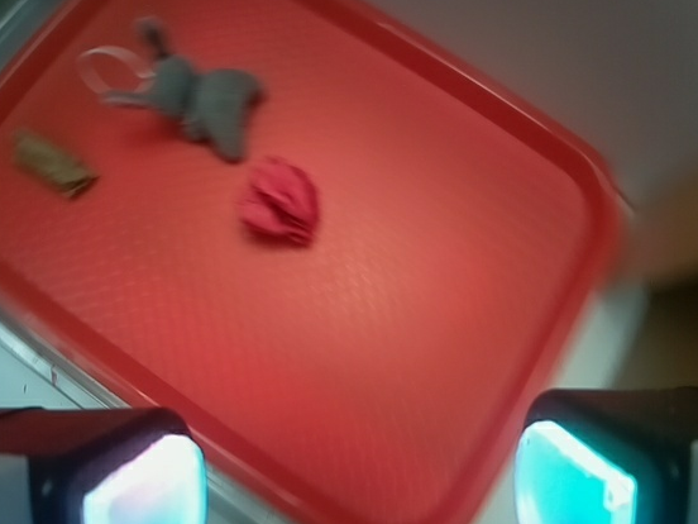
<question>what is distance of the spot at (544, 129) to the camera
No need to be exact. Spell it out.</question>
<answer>Three hundred seven millimetres</answer>
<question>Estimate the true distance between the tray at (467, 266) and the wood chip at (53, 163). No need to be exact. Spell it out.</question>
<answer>Two hundred ninety-eight millimetres</answer>
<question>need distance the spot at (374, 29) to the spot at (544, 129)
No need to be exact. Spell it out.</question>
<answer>One hundred forty-seven millimetres</answer>
